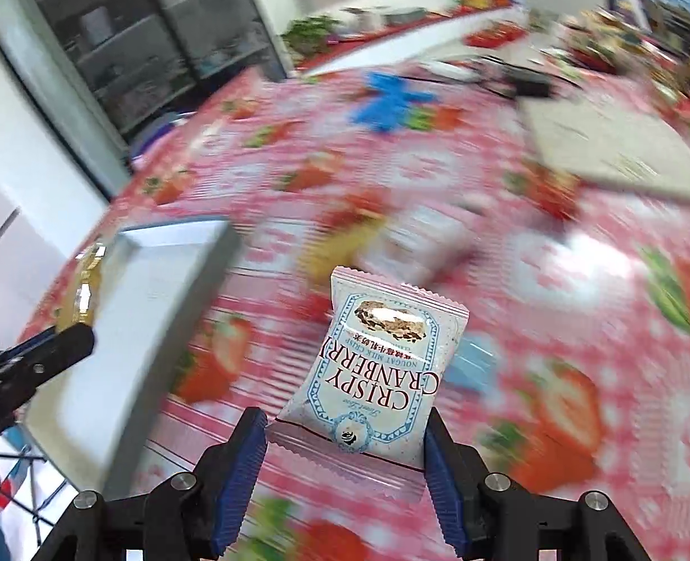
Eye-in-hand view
<question>depth of the point at column 409, row 486
Tell me briefly.</question>
<answer>Estimated at 93 millimetres.</answer>
<question>What is the direct line distance between the point at column 350, row 123 and the point at column 542, row 544? Tell me briefly.</question>
<answer>477 millimetres or so.</answer>
<question>Need the farther of the point at column 542, row 544 and the point at column 403, row 348 from the camera. Tell me briefly.</question>
<answer>I think the point at column 403, row 348.</answer>
<question>Identify whichever of the point at column 448, row 469 and the point at column 350, row 123 lies farther from the camera. Tell me briefly.</question>
<answer>The point at column 350, row 123, by depth.</answer>
<question>Judging by depth only, is the point at column 168, row 271 nearer to the viewer than the point at column 605, row 482? Yes or no?</question>
<answer>No.</answer>
<question>need distance the point at column 605, row 482 to the point at column 409, row 486
Tell me briefly.</question>
<answer>I'd say 138 millimetres.</answer>
<question>Tell me the distance between the point at column 448, row 469 and the point at column 403, row 348. Tell me briefly.</question>
<answer>They're about 46 millimetres apart.</answer>
